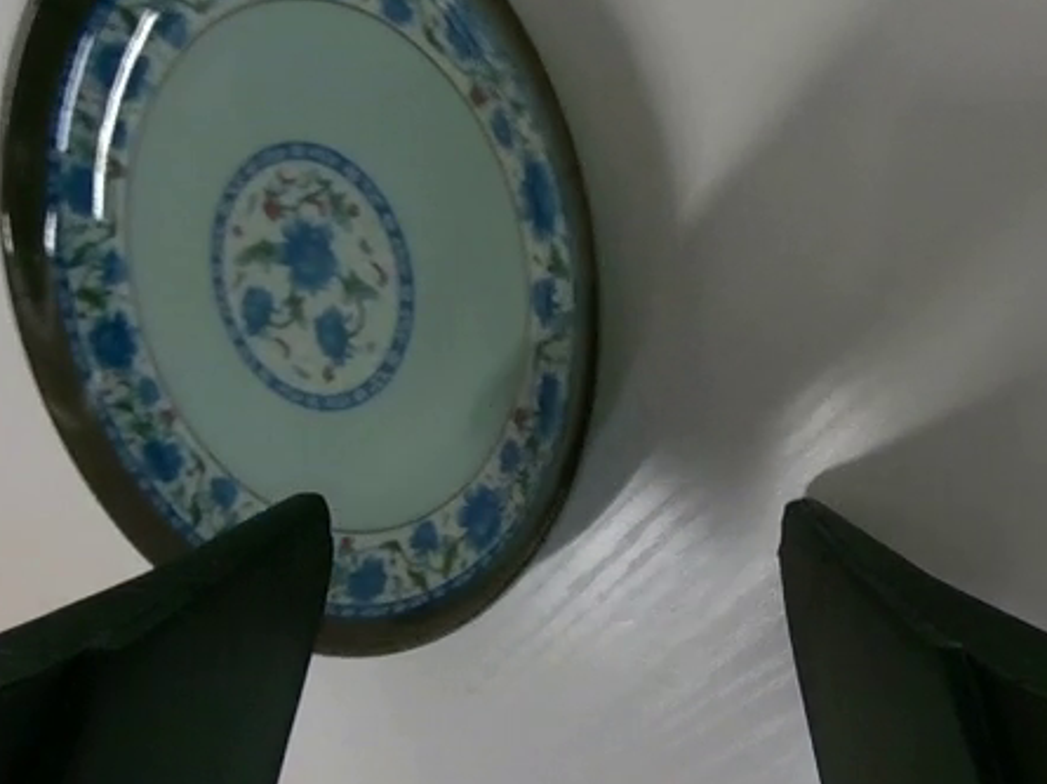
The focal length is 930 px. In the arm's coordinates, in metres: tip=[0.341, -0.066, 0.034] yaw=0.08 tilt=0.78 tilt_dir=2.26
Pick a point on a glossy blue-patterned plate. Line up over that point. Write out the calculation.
Glossy blue-patterned plate: pixel (297, 241)
Going straight down, the gripper lands at: (580, 501)
Error right in the image ≈ -0.066 m
Error up in the image ≈ 0.040 m
Image right, in the arm's axes = (cos(yaw), sin(yaw)) = (cos(0.08), sin(0.08)) = (0.997, 0.080)
Image up, in the arm's axes = (-sin(yaw), cos(yaw)) = (-0.080, 0.997)
Move = error right · image right + error up · image up = -0.066 · (0.997, 0.080) + 0.040 · (-0.080, 0.997) = (-0.069, 0.035) m
Target = tip + move = (0.341, -0.066) + (-0.069, 0.035) = (0.272, -0.031) m
Length of the move = √((-0.069)² + 0.035²) = 0.077 m
Already lined up (within 0.02 m)? 0.077 ≥ 0.02, so no
